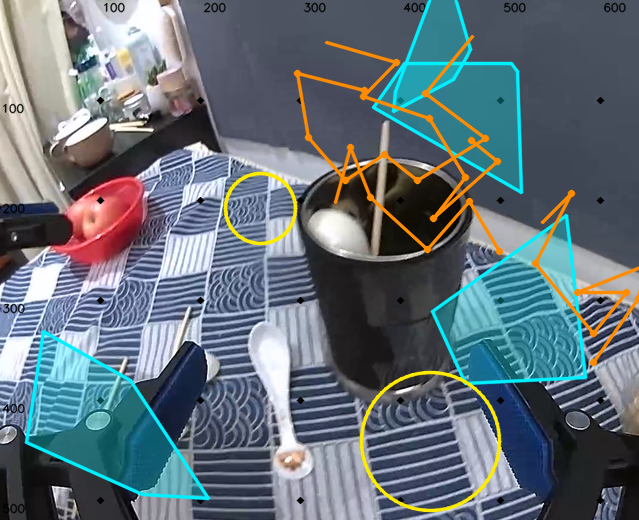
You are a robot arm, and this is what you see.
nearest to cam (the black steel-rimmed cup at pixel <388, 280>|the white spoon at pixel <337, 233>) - the black steel-rimmed cup
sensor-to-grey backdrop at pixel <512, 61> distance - 10.8 inches
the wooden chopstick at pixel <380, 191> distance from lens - 9.6 inches
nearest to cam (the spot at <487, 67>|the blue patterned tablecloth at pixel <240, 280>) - the spot at <487, 67>
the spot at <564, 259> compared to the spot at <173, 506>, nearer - the spot at <173, 506>
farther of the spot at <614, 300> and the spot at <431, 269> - the spot at <614, 300>
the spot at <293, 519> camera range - 8.8 inches
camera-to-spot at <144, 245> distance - 19.5 inches
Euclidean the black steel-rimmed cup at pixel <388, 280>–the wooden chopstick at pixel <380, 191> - 3.3 inches
